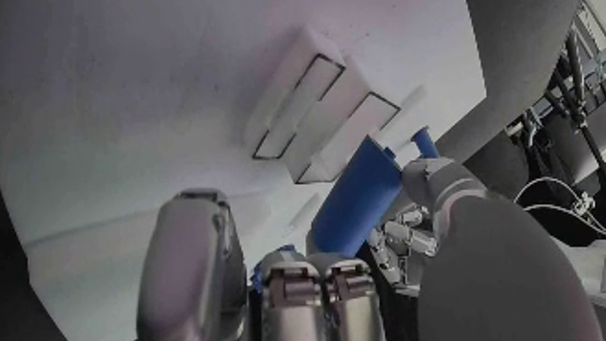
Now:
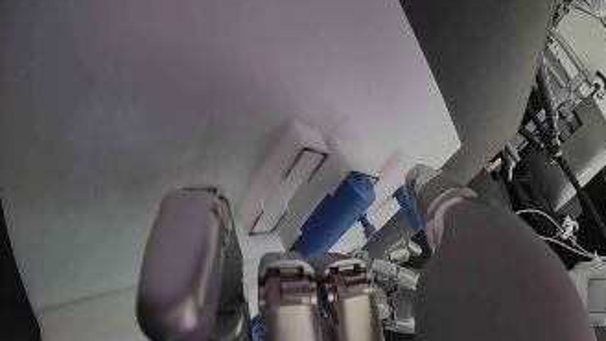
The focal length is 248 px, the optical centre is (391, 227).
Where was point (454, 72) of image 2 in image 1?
[486, 5]
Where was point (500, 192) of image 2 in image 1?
[518, 157]
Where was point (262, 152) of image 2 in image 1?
[269, 61]
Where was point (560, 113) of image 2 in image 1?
[586, 84]
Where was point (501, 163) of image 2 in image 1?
[522, 128]
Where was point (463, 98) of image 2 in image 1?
[493, 39]
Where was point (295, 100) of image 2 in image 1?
[309, 1]
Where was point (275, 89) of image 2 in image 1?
out of view
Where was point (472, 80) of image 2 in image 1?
[505, 20]
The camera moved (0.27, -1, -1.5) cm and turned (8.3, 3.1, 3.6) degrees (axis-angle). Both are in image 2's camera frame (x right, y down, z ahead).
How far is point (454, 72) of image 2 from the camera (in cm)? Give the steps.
In image 1: (486, 5)
Lens distortion: too large to triangulate
Depth by eye ≈ 17.3 cm
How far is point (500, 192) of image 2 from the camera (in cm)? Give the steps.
In image 1: (518, 157)
Lens distortion: too large to triangulate
Depth by eye ≈ 129.3 cm
